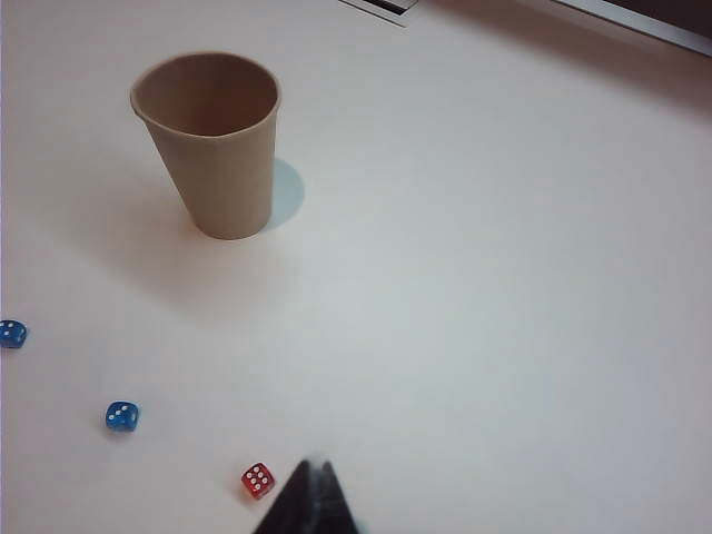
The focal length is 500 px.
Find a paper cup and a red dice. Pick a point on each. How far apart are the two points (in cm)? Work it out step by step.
Paper cup: at (215, 144), depth ≈ 25.4 cm
Red dice: at (258, 480), depth ≈ 23.6 cm
Offset in the image plane ≈ 16.3 cm
Depth offset = 25.4 - 23.6 = 1.8 cm
Total distance = √(offset in the image plane² + depth offset²) = √(16.3² + 1.8²) = 16.4 cm
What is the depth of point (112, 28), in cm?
45.2
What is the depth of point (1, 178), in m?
0.342
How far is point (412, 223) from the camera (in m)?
0.348
